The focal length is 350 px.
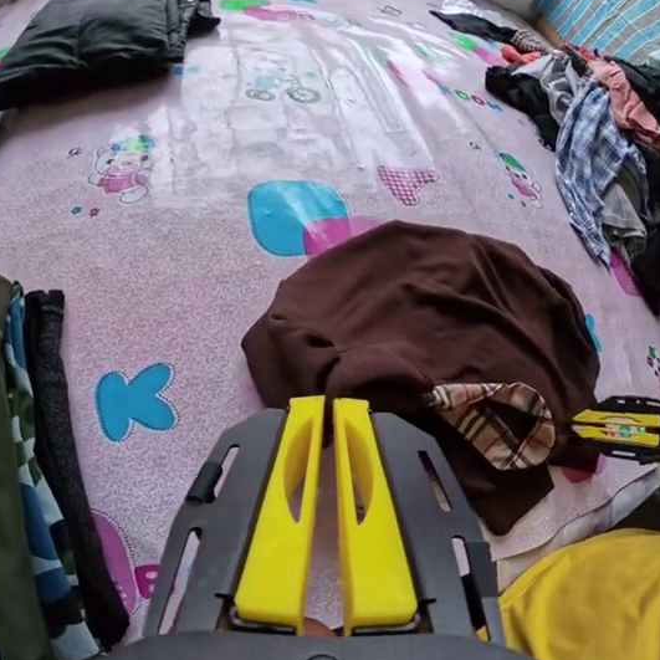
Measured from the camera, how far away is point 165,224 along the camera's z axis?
0.436m

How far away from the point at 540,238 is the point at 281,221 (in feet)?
1.674

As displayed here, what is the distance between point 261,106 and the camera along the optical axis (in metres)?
0.570

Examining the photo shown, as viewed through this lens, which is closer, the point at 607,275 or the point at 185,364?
the point at 185,364

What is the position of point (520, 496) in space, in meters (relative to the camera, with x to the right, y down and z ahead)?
(0.262, 0.210, 0.392)

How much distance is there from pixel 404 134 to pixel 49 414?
0.719 m

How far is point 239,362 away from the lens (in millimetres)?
392

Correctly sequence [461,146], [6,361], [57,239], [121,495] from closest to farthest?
1. [6,361]
2. [121,495]
3. [57,239]
4. [461,146]

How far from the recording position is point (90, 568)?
228 millimetres

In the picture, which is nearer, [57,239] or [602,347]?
[57,239]

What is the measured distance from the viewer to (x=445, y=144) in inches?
25.88

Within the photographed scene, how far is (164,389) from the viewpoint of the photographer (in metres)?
0.359

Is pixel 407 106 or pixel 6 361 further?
pixel 407 106

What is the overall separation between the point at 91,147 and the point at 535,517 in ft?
2.902

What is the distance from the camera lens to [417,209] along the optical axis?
0.552 metres

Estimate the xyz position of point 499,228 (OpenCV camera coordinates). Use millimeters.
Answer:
(306, -197, 598)

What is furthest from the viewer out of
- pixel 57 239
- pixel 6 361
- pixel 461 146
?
pixel 461 146

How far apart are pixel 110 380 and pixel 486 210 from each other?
2.163 ft

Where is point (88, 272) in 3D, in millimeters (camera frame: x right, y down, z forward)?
(-303, -88, 386)

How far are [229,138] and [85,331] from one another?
37.1 centimetres

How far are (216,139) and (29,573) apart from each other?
0.599 meters

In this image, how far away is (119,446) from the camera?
1.057 feet

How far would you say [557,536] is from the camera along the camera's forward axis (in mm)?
400
